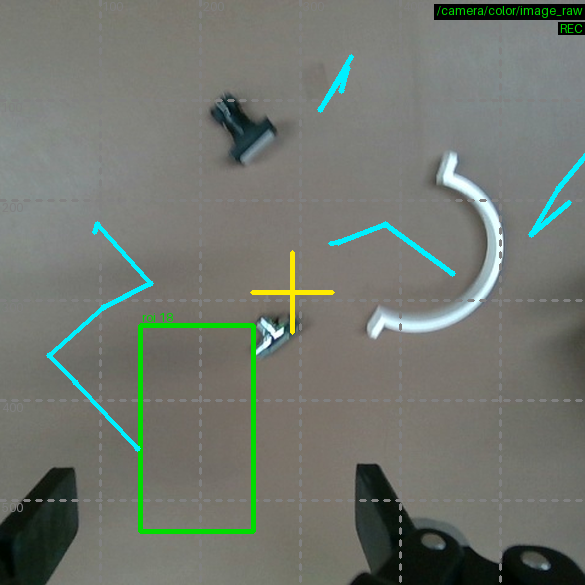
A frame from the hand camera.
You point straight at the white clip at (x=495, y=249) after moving 25 cm to the right and 8 cm up.
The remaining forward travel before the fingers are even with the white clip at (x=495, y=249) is 31 cm.
